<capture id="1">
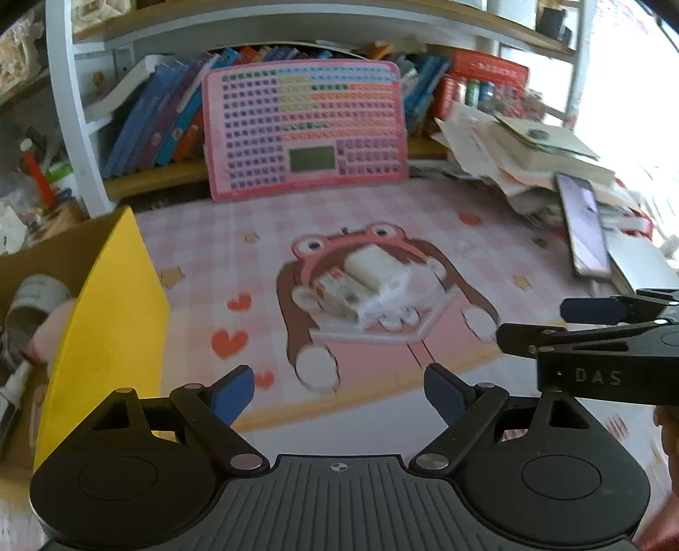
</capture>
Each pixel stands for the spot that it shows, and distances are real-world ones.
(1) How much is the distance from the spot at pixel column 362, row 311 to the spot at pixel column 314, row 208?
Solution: Straight line: 212 millimeters.
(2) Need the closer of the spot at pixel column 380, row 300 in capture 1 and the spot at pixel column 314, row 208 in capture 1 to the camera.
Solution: The spot at pixel column 380, row 300 in capture 1 is the nearer one.
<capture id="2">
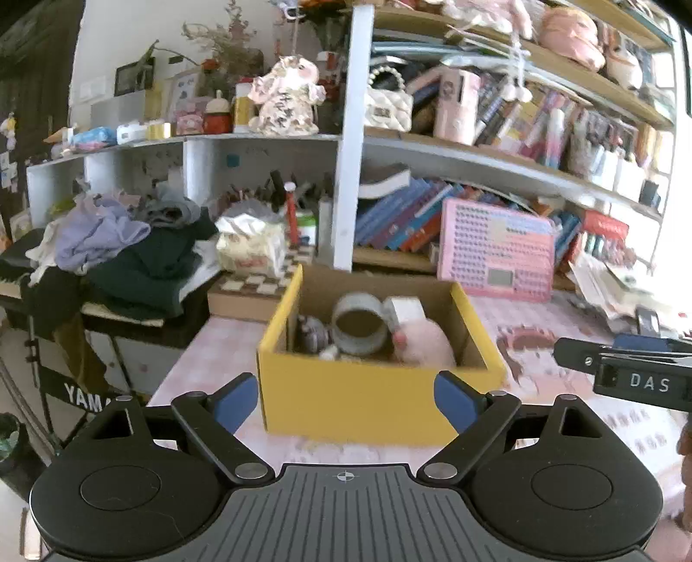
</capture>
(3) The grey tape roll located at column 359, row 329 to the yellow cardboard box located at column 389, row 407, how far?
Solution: It comes to 181 millimeters.
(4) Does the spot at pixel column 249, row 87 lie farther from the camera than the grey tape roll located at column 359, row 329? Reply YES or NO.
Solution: YES
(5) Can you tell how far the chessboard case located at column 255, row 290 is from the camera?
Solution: About 537 millimeters.
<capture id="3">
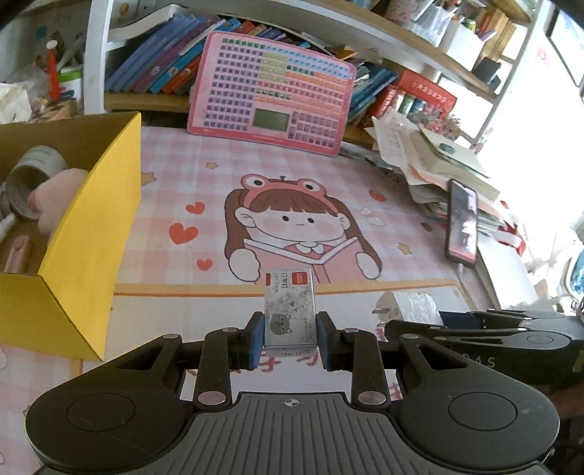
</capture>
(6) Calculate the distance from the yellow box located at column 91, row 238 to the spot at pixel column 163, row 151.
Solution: Looks like 296 millimeters.
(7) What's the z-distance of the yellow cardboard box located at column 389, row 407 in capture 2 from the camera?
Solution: Depth: 307 millimeters.
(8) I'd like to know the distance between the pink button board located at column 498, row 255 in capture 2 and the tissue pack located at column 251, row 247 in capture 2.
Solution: Around 552 millimeters.
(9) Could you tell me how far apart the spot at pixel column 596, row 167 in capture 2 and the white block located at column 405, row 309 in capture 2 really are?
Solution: Approximately 641 millimeters.
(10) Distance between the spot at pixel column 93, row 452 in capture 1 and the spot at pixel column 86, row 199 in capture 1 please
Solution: Just about 535 millimeters.
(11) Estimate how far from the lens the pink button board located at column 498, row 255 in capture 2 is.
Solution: The pink button board located at column 498, row 255 in capture 2 sits about 707 millimeters away.
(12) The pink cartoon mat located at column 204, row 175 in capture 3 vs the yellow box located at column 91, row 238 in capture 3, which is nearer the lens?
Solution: The yellow box is nearer.
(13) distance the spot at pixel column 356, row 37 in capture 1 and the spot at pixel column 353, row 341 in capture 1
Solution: It comes to 635 millimeters.
